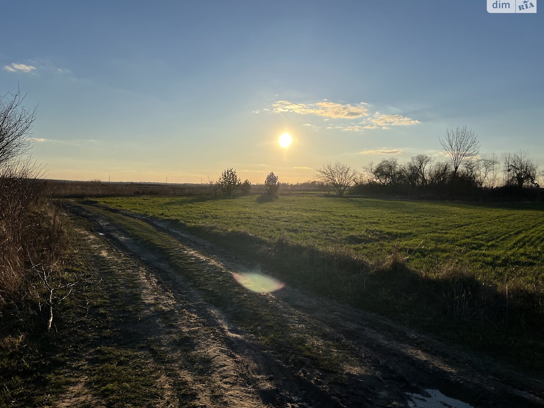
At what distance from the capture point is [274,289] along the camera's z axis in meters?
8.52

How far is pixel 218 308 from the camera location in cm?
696

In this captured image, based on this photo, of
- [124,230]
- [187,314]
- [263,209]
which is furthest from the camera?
[263,209]

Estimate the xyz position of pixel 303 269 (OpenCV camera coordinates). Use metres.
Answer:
(0.96, 2.03, 10.06)

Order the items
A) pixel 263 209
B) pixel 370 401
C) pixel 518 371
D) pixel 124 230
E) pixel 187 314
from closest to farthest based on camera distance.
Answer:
pixel 370 401, pixel 518 371, pixel 187 314, pixel 124 230, pixel 263 209

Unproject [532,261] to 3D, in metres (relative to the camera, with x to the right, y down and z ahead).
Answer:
(11.01, 2.45, 13.67)

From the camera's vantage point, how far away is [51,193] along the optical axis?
24.3 m

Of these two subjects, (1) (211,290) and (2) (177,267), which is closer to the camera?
(1) (211,290)

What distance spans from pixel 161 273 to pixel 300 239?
812cm

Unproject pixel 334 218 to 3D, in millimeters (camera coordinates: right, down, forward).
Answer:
(5232, 1265, 27051)

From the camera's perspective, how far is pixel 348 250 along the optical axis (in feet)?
37.4

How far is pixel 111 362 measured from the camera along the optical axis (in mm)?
4786

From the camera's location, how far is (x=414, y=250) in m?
14.6

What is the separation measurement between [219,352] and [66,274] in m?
6.16

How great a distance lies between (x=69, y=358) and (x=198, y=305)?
8.64 feet

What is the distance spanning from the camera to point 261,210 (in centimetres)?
3178

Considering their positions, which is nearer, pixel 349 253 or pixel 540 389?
pixel 540 389

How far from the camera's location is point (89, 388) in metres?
4.15

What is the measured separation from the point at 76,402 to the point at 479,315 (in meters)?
7.21

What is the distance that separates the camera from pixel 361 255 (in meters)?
11.0

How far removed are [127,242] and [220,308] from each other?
876 centimetres

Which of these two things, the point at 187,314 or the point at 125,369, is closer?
the point at 125,369

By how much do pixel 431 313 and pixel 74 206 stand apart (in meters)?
31.3
